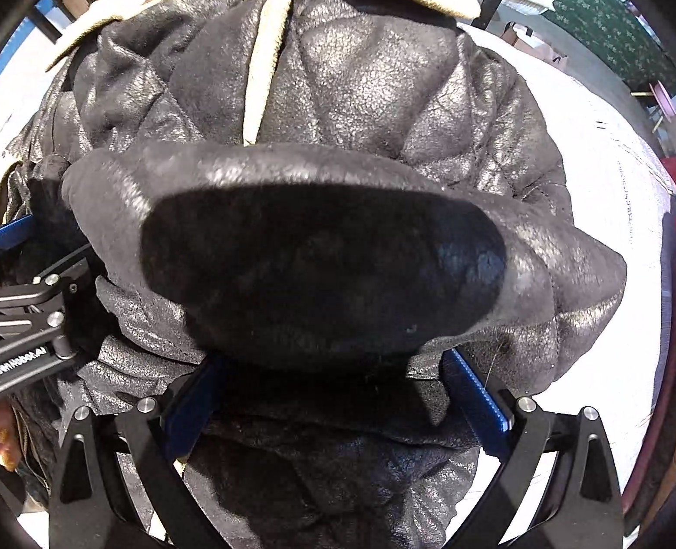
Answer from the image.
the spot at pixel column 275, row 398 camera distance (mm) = 95
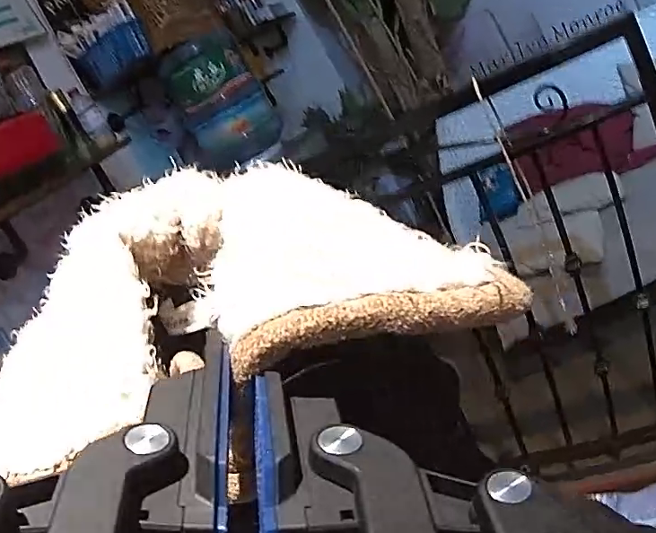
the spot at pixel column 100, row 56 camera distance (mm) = 1269
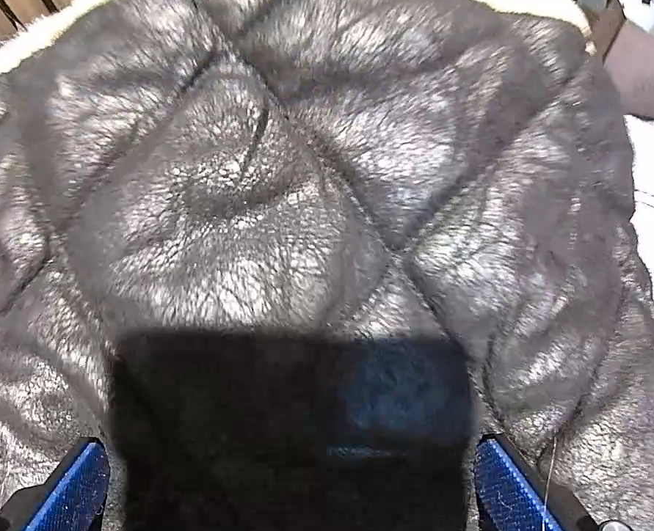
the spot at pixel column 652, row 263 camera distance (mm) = 226
